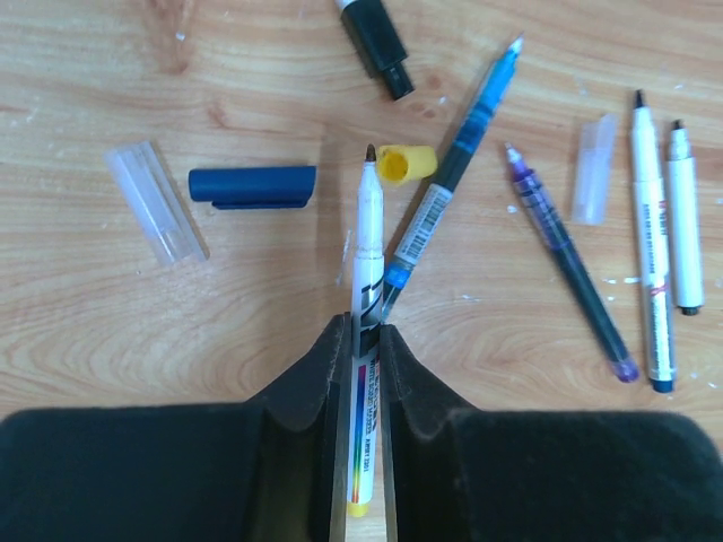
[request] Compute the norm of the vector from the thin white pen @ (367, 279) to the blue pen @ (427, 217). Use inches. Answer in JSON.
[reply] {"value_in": 1.6}
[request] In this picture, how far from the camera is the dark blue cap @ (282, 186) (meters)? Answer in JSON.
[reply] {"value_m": 0.149}
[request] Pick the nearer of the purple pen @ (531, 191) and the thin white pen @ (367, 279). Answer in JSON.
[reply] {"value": "thin white pen"}
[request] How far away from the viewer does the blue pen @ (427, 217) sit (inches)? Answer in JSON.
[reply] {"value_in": 6.4}
